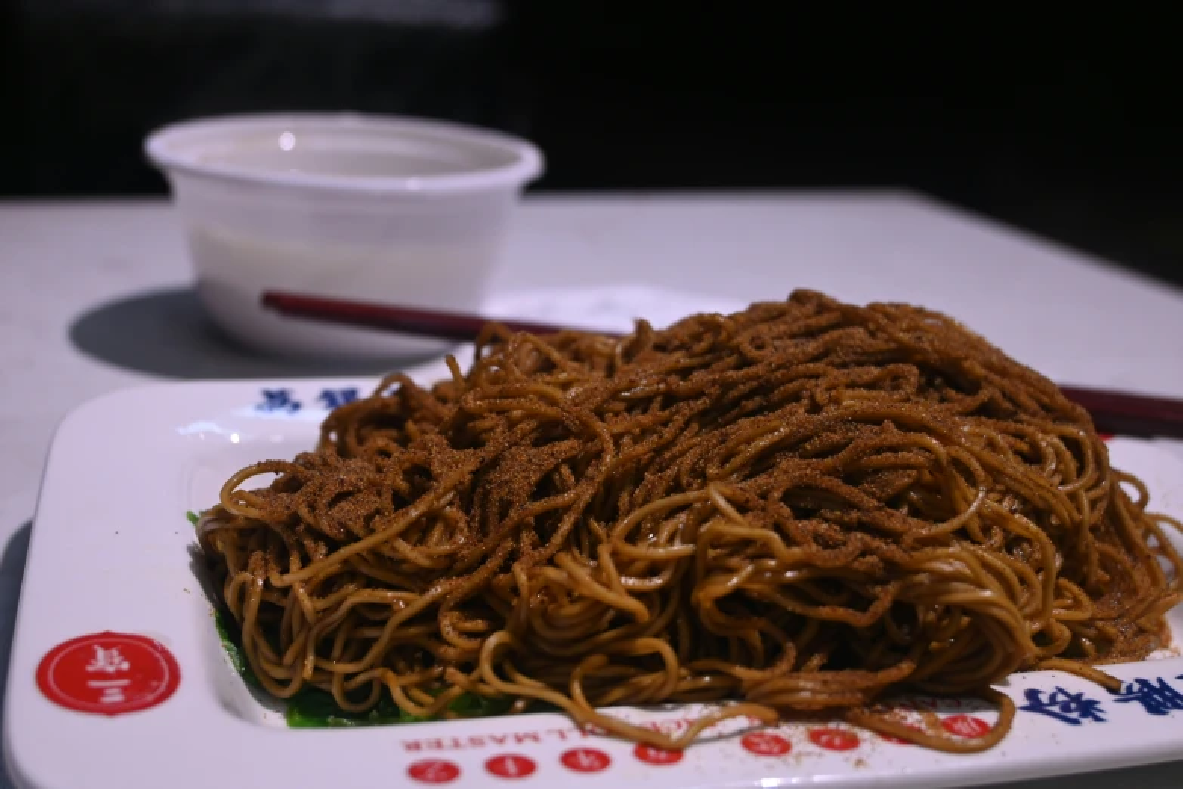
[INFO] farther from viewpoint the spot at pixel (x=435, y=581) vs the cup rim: the cup rim
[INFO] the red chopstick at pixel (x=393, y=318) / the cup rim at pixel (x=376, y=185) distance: 4.2 cm
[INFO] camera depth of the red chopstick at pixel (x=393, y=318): 48.3 cm
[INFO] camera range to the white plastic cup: 49.9 cm
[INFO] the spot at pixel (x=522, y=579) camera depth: 35.7 cm
